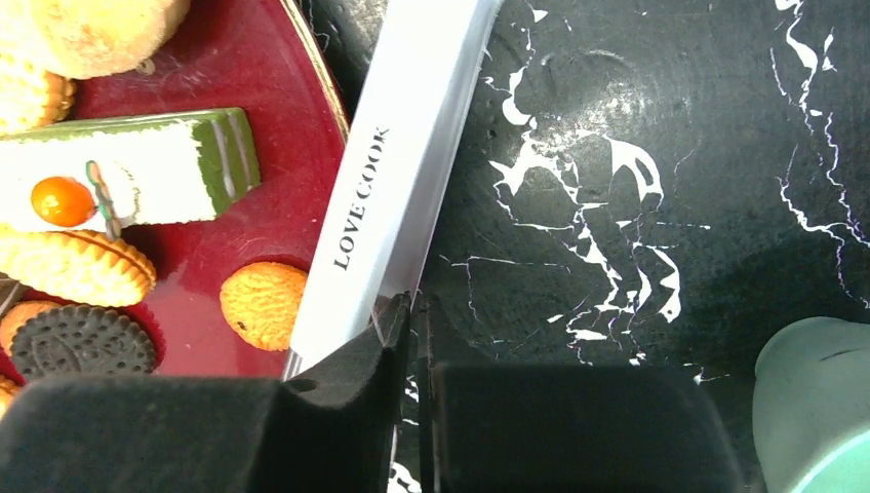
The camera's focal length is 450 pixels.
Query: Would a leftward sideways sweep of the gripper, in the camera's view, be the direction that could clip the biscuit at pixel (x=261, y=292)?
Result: Yes.
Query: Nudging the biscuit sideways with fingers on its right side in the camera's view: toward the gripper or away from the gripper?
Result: Away from the gripper.
